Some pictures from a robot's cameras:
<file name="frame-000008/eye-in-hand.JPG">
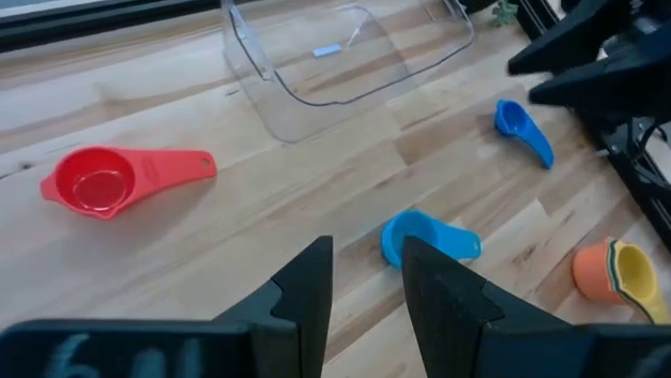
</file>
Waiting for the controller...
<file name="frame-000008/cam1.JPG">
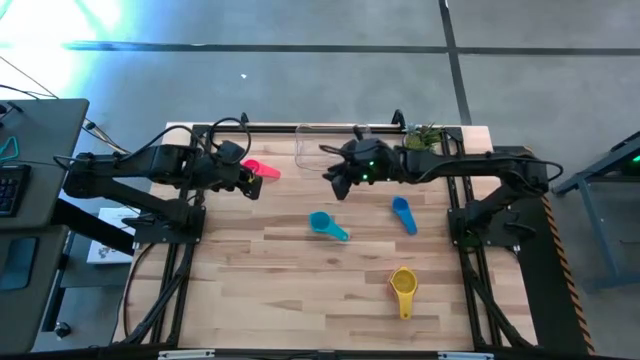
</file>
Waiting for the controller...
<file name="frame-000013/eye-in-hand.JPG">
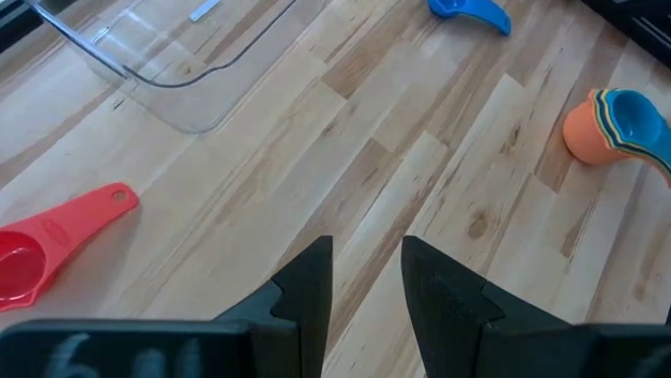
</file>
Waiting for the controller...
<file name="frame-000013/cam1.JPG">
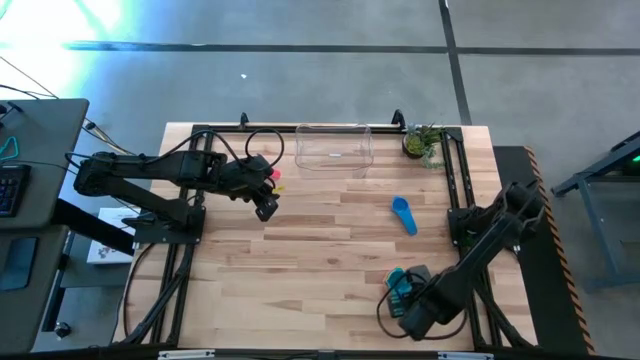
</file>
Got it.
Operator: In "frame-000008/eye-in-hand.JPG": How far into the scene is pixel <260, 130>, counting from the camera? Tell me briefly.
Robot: Roughly 39.1 cm.
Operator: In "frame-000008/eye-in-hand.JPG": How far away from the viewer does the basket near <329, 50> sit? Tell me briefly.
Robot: Looks like 45.5 cm.
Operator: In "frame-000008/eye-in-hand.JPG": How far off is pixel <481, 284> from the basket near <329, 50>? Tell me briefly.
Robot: 43.3 cm or so.
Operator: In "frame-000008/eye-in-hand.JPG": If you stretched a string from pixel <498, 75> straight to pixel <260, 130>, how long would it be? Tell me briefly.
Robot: Just about 40.2 cm.
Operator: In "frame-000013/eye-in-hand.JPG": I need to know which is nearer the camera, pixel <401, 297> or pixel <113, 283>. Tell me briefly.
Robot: Going with pixel <113, 283>.
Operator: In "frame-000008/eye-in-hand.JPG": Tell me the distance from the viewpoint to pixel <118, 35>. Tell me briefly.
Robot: 36.8 cm or so.
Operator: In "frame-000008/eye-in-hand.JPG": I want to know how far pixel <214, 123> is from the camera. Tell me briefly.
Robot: About 37.5 cm from the camera.
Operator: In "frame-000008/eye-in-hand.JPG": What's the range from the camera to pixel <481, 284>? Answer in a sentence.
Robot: It's 7.3 cm away.
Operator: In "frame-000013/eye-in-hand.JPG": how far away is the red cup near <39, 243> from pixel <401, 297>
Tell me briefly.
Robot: Close to 31.0 cm.
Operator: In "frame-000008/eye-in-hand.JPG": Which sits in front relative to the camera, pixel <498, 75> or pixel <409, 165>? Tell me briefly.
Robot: Pixel <409, 165>, it seems.
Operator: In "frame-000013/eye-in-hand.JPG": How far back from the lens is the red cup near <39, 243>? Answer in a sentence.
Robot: I'd estimate 26.8 cm.
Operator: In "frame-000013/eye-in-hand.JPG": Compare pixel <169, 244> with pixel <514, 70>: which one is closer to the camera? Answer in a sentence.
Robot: Pixel <169, 244> sits closer.
